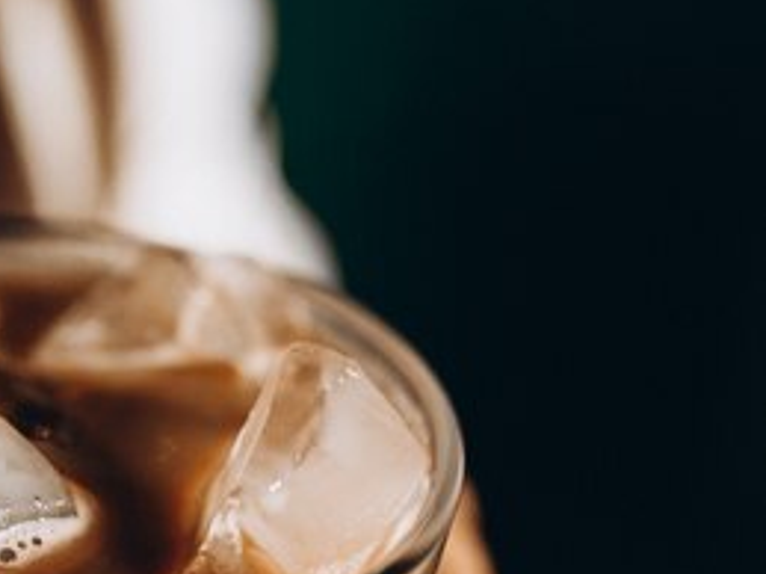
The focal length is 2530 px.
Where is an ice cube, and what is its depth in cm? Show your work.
Location: (173, 321)
Endpoints: (39, 341), (291, 306)
Size in pixels = √((291 − 39)² + (341 − 306)²) = 254 px
Actual size ≈ 2.6 cm
Distance = focal length × actual size / size in pixels = 2530 × 2.6 / 254 = 25.9 cm
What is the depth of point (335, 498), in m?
0.23
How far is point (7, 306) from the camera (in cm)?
26.6
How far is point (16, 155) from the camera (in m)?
0.36
